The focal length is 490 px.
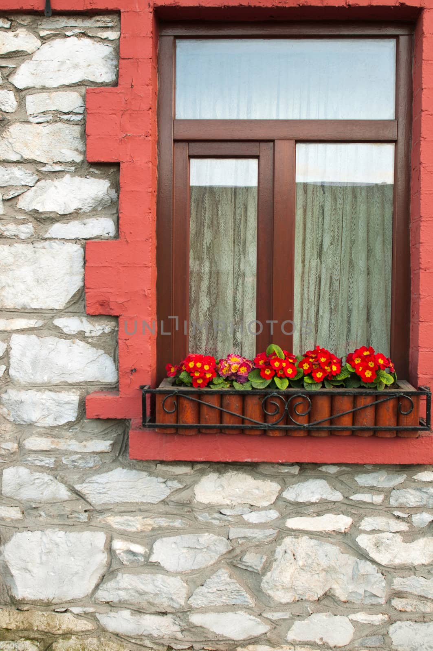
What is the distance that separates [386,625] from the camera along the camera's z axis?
7.66 ft

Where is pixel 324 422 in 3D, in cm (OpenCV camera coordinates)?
(50, 45, 228)

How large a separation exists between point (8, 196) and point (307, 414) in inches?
71.0

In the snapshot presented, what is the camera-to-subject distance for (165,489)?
2.40 metres

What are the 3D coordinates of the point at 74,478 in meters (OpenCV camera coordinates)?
(-0.71, 0.76, 2.44)

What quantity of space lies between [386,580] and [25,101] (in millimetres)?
2924

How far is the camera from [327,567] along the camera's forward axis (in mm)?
2350

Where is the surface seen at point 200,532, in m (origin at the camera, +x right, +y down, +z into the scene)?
(-0.08, 1.01, 2.38)

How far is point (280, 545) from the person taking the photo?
7.75 ft

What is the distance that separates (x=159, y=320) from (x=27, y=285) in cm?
67

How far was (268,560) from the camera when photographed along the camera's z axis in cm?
235

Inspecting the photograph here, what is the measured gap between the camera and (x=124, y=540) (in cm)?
240

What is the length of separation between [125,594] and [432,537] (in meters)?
1.51

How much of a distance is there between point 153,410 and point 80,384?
1.29 ft

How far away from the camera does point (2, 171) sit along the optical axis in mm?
2428

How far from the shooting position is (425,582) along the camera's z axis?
234 cm

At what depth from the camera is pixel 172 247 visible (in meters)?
2.56

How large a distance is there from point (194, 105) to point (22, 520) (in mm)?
2306
